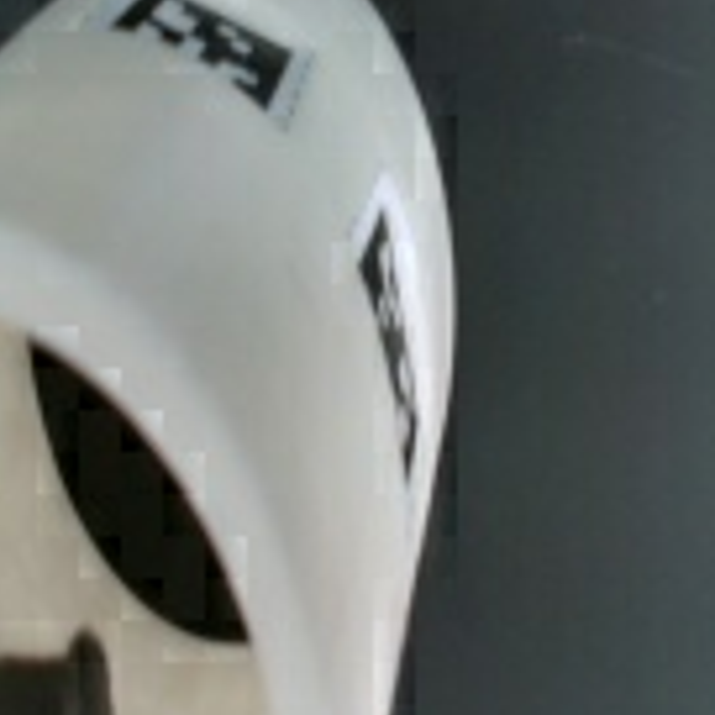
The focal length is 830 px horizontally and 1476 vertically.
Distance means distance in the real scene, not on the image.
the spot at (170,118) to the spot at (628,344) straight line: 104 mm
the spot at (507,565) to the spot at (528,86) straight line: 56 mm
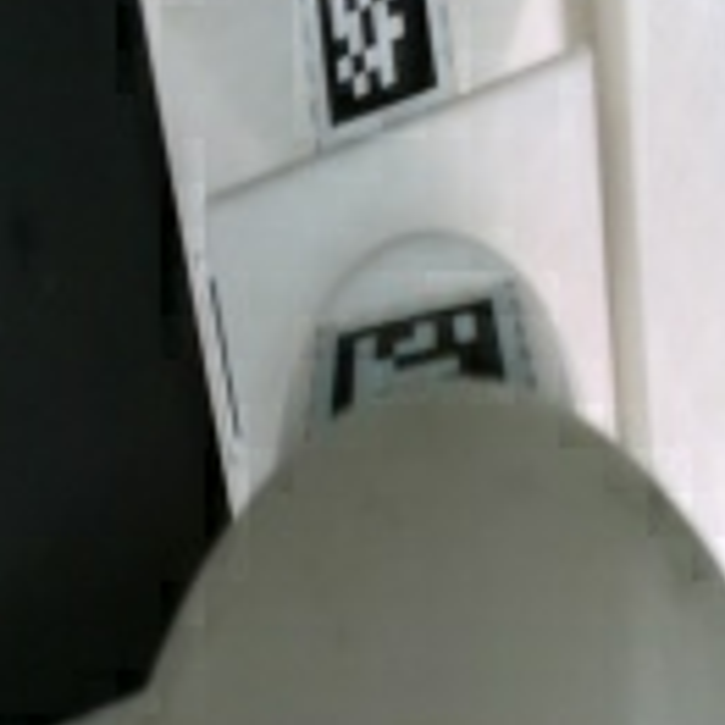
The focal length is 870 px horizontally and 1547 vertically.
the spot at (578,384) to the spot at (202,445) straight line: 94 mm
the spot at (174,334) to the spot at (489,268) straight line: 88 mm
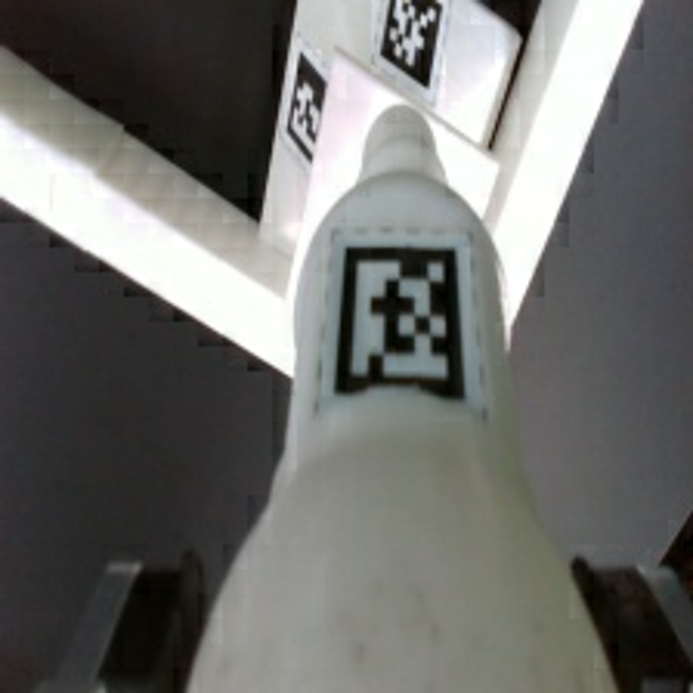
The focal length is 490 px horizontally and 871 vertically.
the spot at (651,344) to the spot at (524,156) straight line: 112 mm
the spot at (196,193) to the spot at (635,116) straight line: 189 mm
